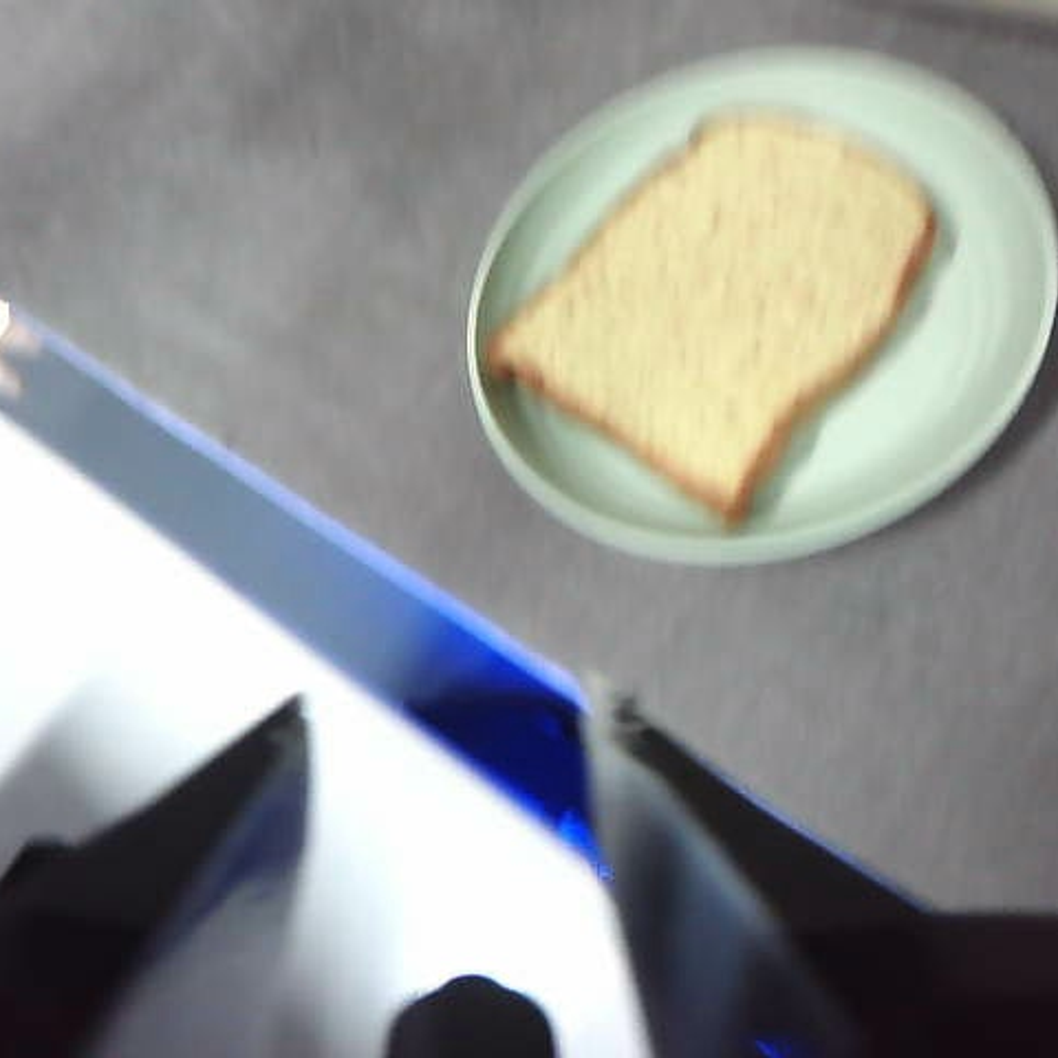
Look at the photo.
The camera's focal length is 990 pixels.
The bread or the plate at [951, 375]: which is more compact in the real world?
(a) the bread (b) the plate
Answer: (a) the bread
If the robot picked up the plate at [951, 375], would it need to carry it left or right to reach the bread?
(a) left (b) right
Answer: (a) left
